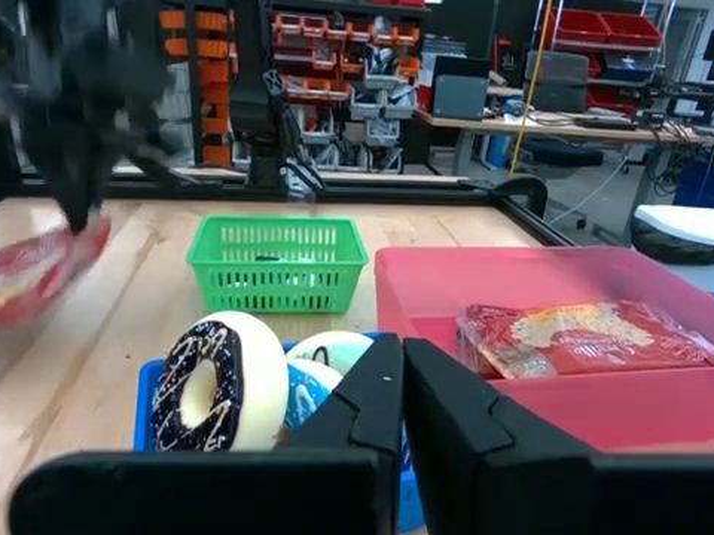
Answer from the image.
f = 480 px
Quick one: point x=101, y=381 or the packet at pixel x=2, y=283, which is farther out from the camera? Answer: The packet at pixel x=2, y=283
Measure the packet at pixel x=2, y=283 to point x=101, y=381, straight line. Answer: 14.6 cm
Are the camera and point x=60, y=314 separated by more than 20 cm? Write 1 for yes and 0 for no. Answer: 1
which one closer to camera, point x=153, y=388 or point x=30, y=158? Answer: Point x=153, y=388
